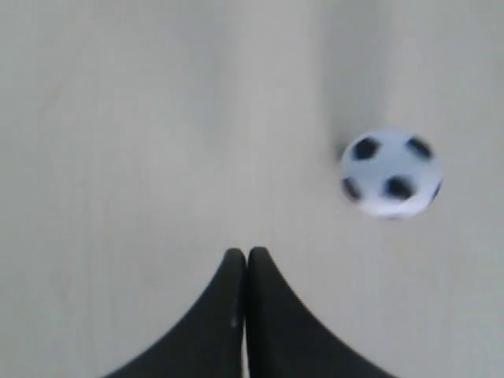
how far the ball from gripper fingers
[cm]
=> 8.1cm
